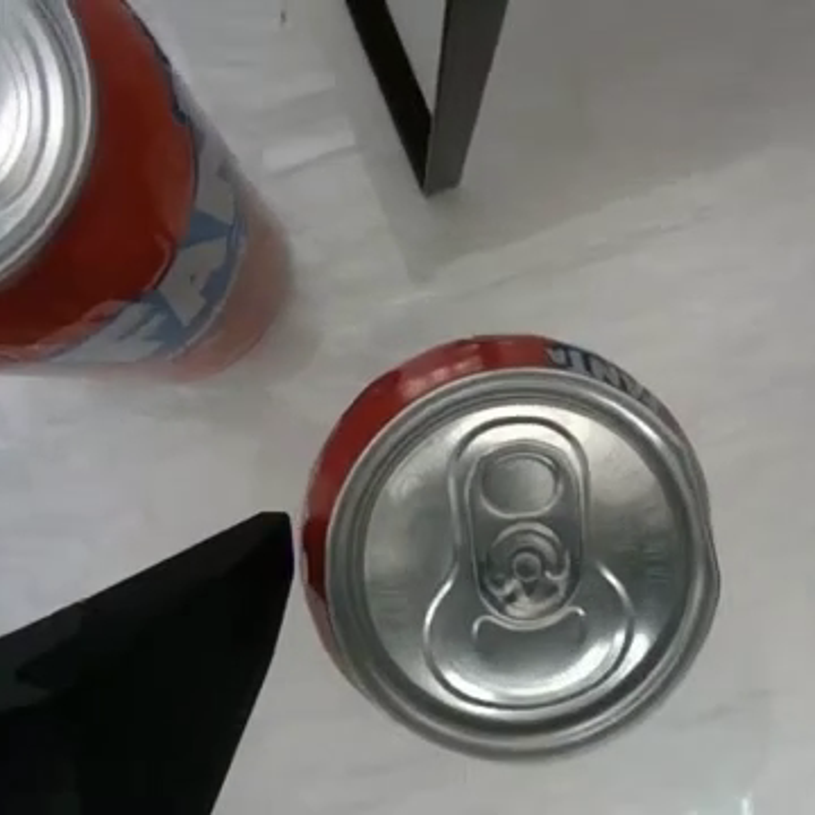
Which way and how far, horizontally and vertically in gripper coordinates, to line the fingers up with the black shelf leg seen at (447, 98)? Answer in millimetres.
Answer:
left: 18 mm, then up: 65 mm
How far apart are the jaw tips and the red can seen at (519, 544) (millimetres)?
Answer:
7 mm
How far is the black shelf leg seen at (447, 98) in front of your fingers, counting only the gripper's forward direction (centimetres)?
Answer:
6.4 cm
